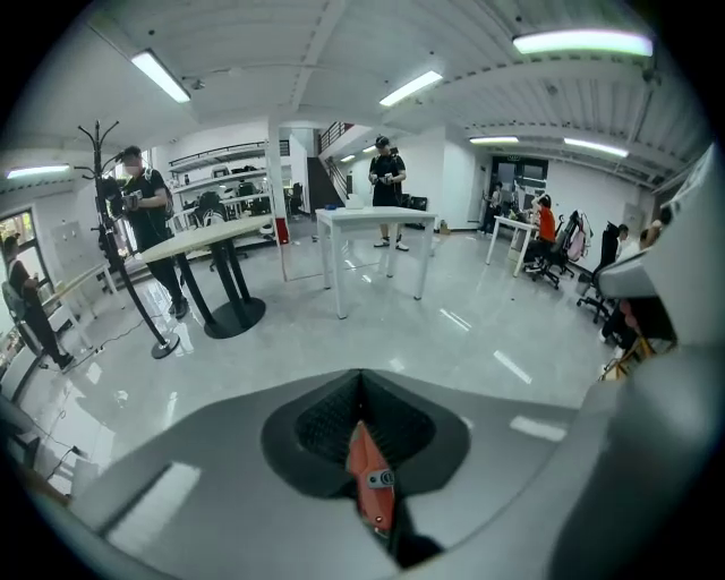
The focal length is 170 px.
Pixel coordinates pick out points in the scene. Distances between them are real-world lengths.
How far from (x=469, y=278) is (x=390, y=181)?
63.89 inches

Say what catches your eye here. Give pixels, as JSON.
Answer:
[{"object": "red vacuum", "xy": [369, 485]}]

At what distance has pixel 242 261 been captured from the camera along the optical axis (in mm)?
2342

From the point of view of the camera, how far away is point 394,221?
1009 mm

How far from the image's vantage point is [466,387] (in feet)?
2.448

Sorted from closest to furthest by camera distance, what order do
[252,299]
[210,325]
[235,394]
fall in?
[235,394]
[210,325]
[252,299]

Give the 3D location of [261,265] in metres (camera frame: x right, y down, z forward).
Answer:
(-1.381, -0.361, 2.146)

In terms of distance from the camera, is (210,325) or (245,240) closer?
(210,325)

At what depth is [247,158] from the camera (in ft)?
7.515

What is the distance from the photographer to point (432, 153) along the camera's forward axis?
3292mm

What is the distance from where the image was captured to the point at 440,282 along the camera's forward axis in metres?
1.729

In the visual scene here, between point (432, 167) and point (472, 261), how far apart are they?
2.797 meters

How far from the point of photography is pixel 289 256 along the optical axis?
242.1cm

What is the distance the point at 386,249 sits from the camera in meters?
2.666

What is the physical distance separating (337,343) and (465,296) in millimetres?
1265

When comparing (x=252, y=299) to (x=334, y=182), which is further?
(x=334, y=182)

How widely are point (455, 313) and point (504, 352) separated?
47.8 cm

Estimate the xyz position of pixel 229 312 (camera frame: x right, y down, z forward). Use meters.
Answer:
(-1.131, 0.173, 1.250)
